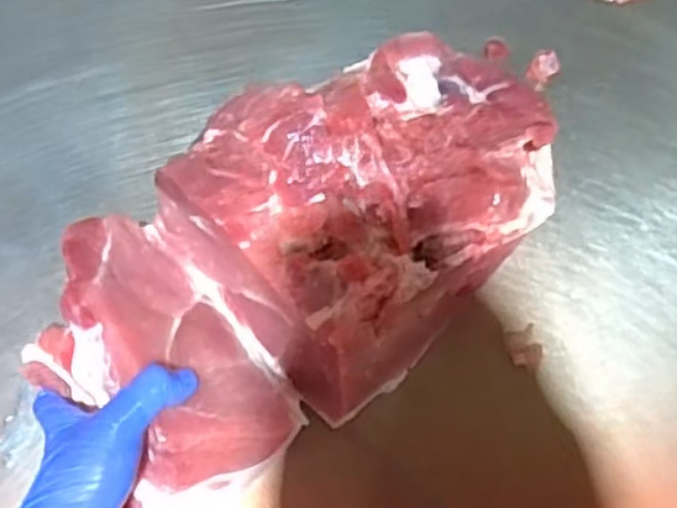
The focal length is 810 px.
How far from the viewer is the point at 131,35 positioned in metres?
0.67

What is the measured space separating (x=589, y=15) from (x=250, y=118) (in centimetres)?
32.9

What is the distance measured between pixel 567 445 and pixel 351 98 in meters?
0.27

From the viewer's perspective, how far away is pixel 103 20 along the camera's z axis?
678mm

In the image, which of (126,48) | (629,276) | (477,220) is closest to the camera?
(477,220)

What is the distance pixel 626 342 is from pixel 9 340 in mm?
435

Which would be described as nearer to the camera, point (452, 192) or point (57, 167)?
point (452, 192)

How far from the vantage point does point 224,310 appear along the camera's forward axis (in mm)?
551

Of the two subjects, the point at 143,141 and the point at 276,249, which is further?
the point at 143,141

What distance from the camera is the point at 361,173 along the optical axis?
1.647 ft

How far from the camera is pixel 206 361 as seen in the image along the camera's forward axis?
49.4 cm

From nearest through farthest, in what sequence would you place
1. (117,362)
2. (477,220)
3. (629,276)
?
(117,362) → (477,220) → (629,276)

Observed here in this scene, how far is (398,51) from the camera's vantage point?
0.51 metres

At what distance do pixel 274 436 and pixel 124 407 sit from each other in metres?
0.09

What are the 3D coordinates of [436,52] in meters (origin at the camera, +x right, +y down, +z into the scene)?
(0.062, -0.128, 0.515)

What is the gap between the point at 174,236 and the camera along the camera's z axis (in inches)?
21.90

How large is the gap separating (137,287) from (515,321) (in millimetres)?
265

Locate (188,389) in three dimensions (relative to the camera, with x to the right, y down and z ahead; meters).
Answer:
(-0.087, 0.079, 0.466)

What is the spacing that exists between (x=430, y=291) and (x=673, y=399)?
198mm

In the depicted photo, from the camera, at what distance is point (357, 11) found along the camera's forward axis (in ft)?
2.21

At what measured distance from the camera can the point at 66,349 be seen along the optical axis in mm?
497

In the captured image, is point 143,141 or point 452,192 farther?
point 143,141

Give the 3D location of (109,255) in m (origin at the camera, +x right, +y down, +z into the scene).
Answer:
(-0.150, 0.001, 0.528)
